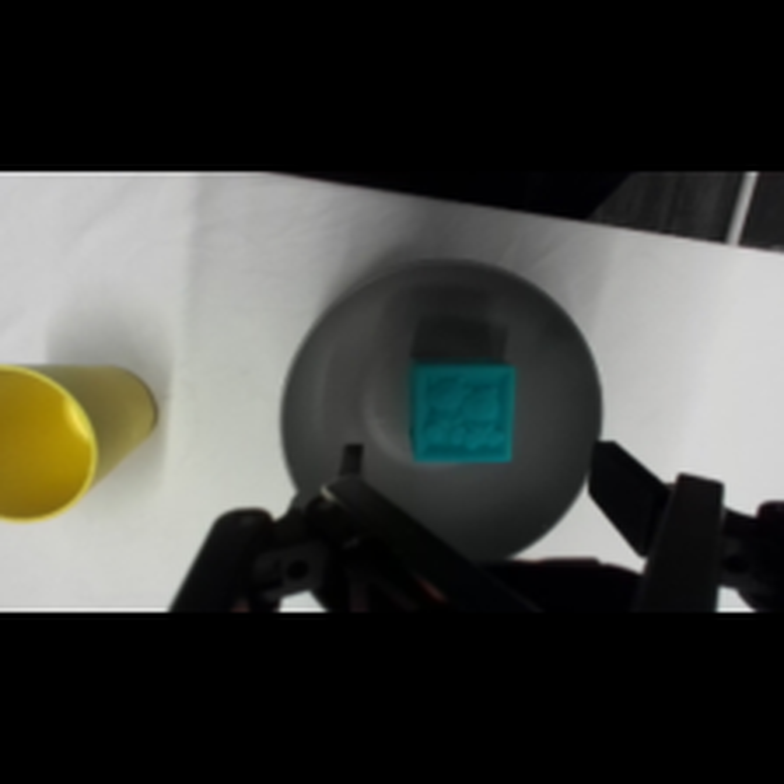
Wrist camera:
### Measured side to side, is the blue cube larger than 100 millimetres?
No.

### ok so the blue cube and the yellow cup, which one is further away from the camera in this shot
The yellow cup.

